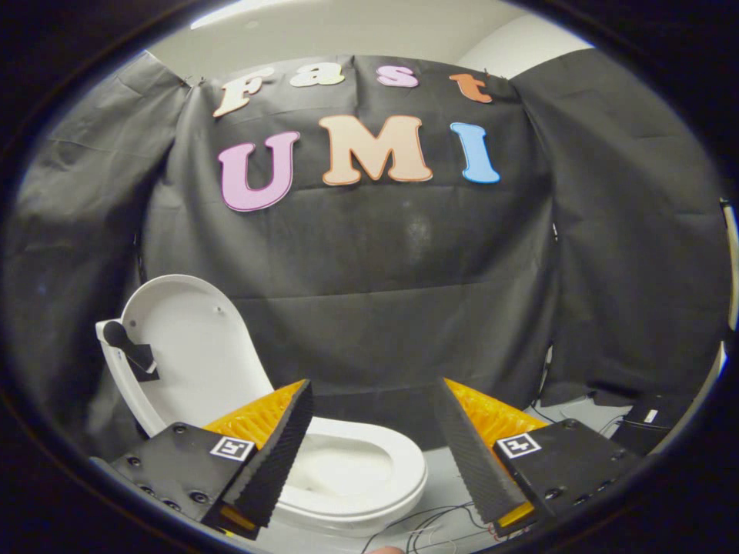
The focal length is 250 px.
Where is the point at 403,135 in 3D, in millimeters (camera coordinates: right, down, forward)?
(112, -559, 729)

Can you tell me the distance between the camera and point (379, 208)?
29.31 inches

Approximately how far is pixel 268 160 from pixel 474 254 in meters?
0.785

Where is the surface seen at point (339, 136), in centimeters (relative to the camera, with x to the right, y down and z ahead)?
(-10.2, -53.9, 71.6)

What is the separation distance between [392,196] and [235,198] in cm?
51.9

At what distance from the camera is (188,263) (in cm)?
70.3

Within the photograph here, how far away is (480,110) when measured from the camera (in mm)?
766

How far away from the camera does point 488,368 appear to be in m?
0.767

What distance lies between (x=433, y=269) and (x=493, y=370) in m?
0.475

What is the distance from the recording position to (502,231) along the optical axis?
0.788 m

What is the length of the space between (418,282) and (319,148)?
23.64 inches

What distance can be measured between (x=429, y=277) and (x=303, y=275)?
15.48 inches

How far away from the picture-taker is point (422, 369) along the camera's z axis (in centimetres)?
76.5

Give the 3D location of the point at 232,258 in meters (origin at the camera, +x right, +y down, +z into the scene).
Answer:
(-0.445, -0.074, 0.731)

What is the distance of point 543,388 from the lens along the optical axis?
0.810 m

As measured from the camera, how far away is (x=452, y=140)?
0.756m

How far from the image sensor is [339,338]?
2.471ft

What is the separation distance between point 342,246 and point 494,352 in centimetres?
66.0
